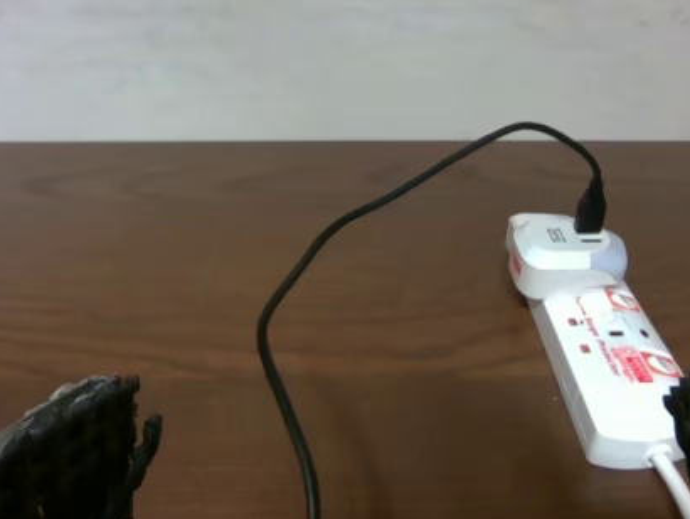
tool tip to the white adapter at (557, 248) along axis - 22.9 cm
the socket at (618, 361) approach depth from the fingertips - 16.9 cm
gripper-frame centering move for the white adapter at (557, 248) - right 10.1 cm, down 8.5 cm
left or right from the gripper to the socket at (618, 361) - right
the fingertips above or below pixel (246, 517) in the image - above
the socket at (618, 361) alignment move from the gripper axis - right 12.4 cm, down 12.4 cm
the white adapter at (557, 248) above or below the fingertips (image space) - above
